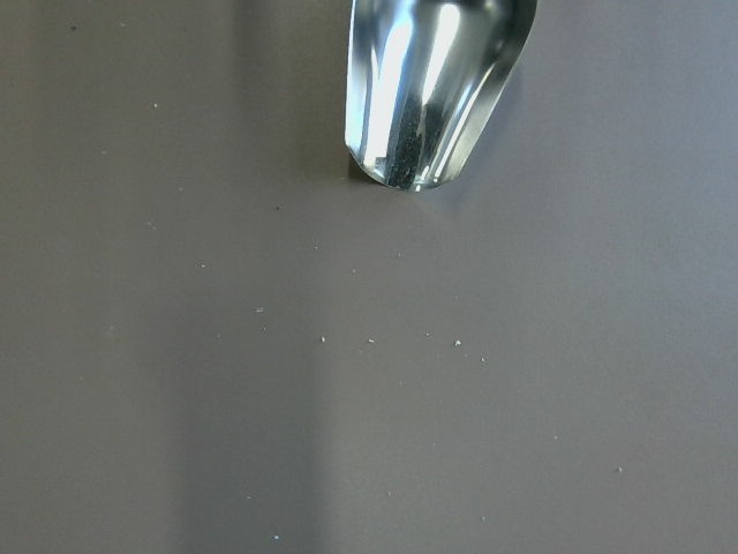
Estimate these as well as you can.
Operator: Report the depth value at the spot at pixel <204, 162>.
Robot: 0.323 meters.
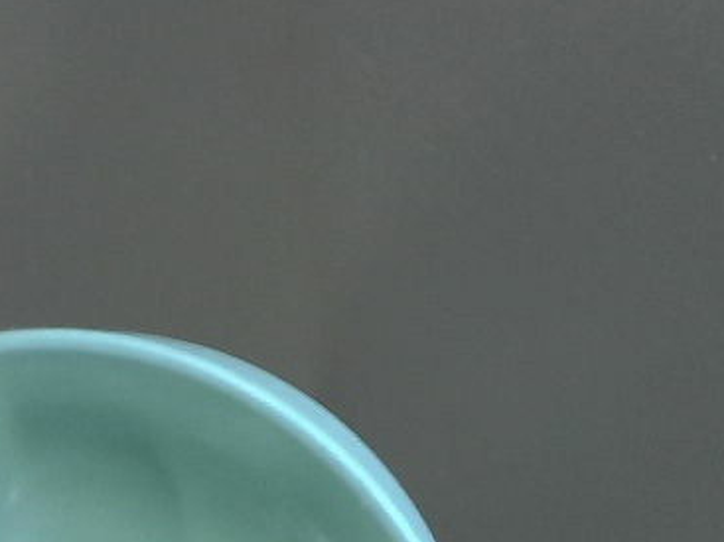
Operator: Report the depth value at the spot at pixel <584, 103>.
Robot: 0.222 meters.
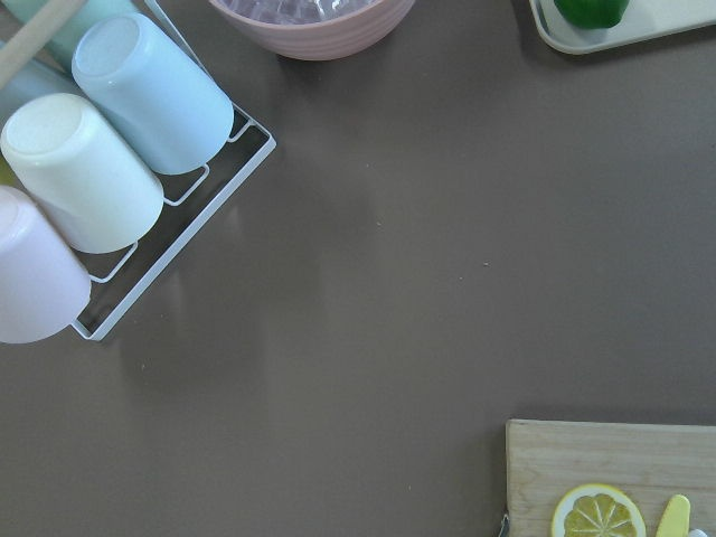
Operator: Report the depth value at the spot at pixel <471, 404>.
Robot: 0.384 meters.
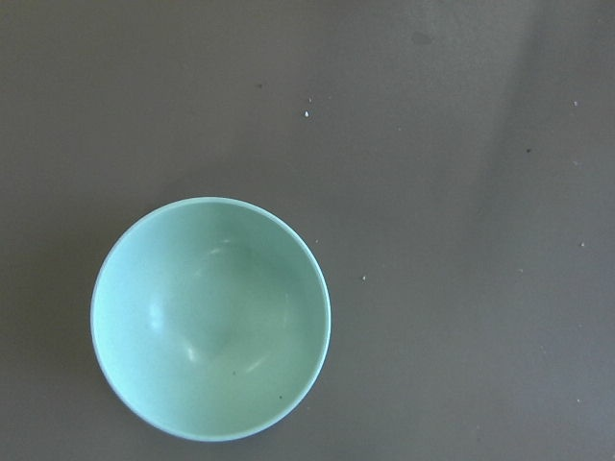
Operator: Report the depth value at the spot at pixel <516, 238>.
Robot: 0.291 meters.
